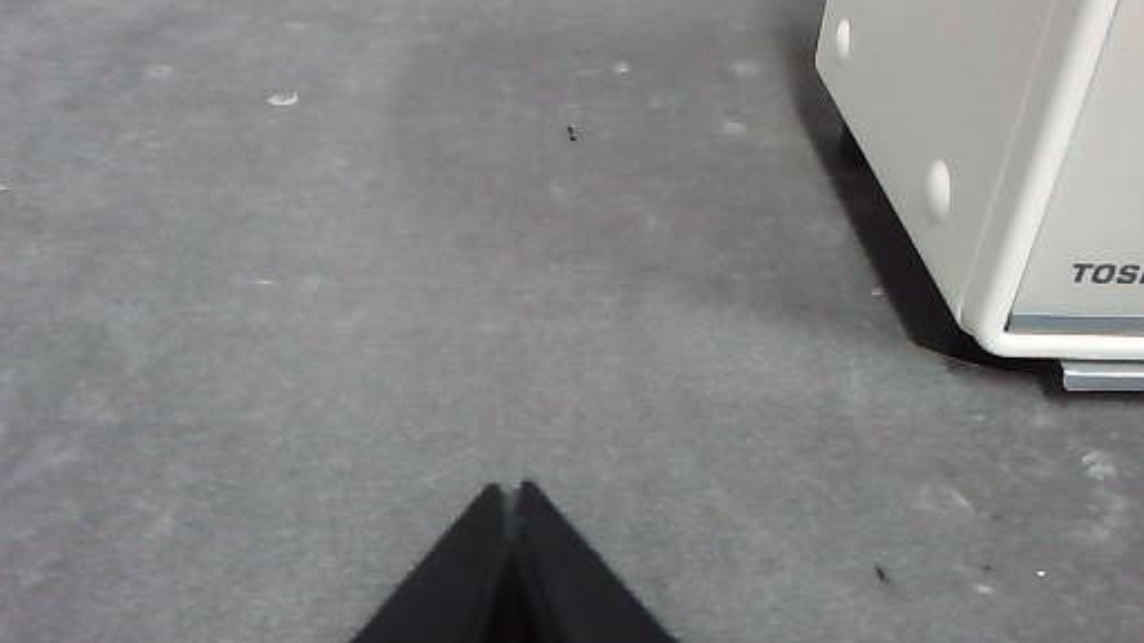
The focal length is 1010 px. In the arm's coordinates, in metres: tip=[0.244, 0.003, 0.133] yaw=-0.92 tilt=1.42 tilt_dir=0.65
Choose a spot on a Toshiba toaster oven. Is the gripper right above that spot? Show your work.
Toshiba toaster oven: at (1033, 23)
Going straight down, the gripper lands: below the picture
Error right in the picture ≈ 0.132 m
Error up in the picture ≈ 0.166 m
Picture right, in the arm's axes = (cos(yaw), sin(yaw)) = (cos(-0.92), sin(-0.92)) = (0.606, -0.796)
Picture up, in the arm's axes = (-sin(yaw), cos(yaw)) = (0.796, 0.606)
Move = error right * picture right + error up * picture up = 0.132 * (0.606, -0.796) + 0.166 * (0.796, 0.606) = (0.212, -0.004) m
Target = tip + move = (0.244, 0.003) + (0.212, -0.004) = (0.456, -0.001) m
Length of the move = sqrt(0.212^2 + (-0.004)^2) = 0.212 m
Lined up (within 0.02 m)? 0.212 >= 0.02, so no
